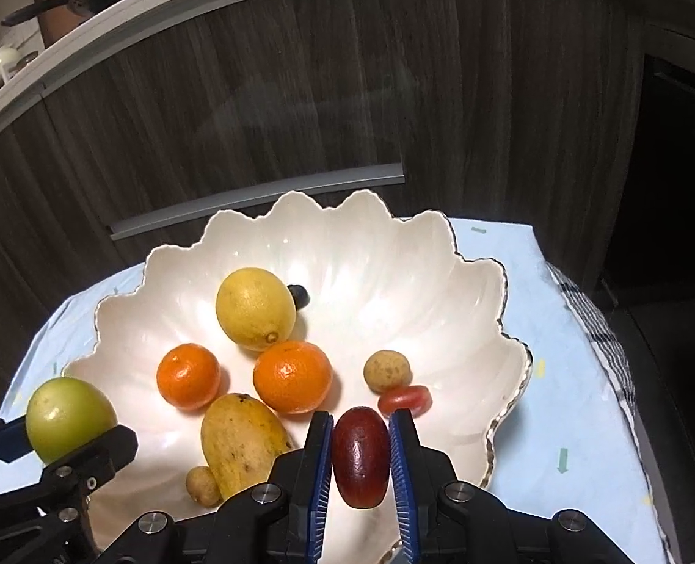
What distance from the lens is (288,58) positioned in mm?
467

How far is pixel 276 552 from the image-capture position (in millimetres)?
57

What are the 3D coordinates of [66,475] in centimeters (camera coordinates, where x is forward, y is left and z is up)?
(9.3, 10.2, -6.5)

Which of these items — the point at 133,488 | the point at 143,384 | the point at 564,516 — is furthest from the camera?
the point at 143,384

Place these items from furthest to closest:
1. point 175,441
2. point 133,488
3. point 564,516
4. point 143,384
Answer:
point 143,384, point 175,441, point 133,488, point 564,516

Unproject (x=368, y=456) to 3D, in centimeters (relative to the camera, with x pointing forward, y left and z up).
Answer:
(10.1, -0.6, -5.1)

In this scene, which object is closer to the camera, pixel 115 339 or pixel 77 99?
pixel 115 339

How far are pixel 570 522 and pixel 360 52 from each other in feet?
1.823

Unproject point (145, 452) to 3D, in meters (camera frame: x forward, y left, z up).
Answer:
(0.204, 0.135, -0.109)

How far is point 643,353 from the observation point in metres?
0.520

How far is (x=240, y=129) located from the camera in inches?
21.31

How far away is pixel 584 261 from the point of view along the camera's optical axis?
0.695 m

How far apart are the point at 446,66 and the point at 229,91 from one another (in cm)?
31.9

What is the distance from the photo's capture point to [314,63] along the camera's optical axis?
47.5 centimetres

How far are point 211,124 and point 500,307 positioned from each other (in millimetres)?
528

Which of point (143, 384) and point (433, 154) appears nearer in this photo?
point (143, 384)

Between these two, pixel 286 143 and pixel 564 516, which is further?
pixel 286 143

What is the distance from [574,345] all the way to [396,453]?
18.1 centimetres

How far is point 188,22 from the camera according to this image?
0.415 metres

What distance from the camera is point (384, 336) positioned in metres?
0.254

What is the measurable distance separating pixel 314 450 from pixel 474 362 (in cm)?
12.5

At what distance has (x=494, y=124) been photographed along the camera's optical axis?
0.525 meters

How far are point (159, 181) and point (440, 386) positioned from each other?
1.962 ft
